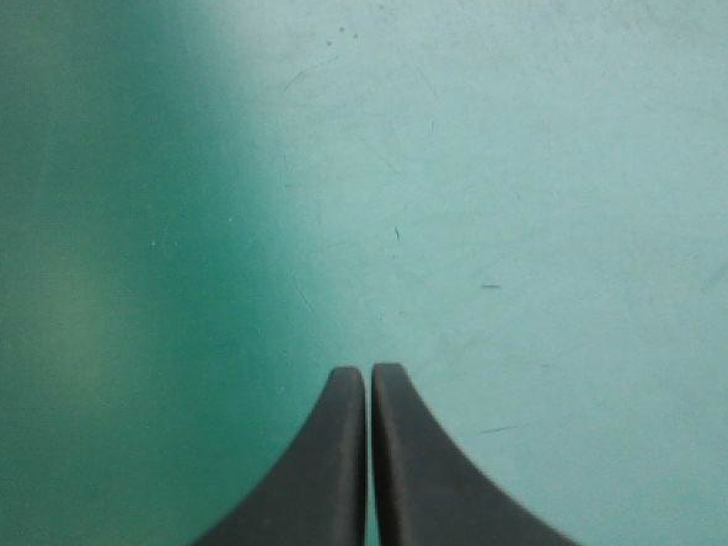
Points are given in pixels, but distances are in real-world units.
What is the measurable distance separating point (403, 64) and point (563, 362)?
190 mm

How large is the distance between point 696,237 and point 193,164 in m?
0.249

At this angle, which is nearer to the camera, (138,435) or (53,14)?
(138,435)

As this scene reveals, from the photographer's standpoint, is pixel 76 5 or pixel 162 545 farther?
pixel 76 5

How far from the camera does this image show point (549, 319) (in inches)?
10.48

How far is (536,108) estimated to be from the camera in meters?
0.323

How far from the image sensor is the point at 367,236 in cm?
29.2

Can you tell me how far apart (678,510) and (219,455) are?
17.4cm

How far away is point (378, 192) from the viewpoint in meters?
0.304

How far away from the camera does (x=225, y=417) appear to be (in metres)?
0.255

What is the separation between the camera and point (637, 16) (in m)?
0.351

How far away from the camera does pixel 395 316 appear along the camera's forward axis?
27.1 centimetres

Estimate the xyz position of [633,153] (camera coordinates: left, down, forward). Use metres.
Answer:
(-0.135, -0.060, 0.305)

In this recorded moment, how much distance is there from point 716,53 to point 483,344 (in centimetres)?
21.9

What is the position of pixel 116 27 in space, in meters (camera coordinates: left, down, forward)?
(0.155, -0.154, 0.378)

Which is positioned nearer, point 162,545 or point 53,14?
point 162,545

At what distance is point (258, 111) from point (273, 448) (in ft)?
0.604

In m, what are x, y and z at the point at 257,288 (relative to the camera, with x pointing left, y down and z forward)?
(0.049, 0.007, 0.282)

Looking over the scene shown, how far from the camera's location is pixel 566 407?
0.248 meters

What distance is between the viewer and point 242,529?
0.068 metres

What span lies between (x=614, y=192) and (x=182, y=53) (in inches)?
10.12
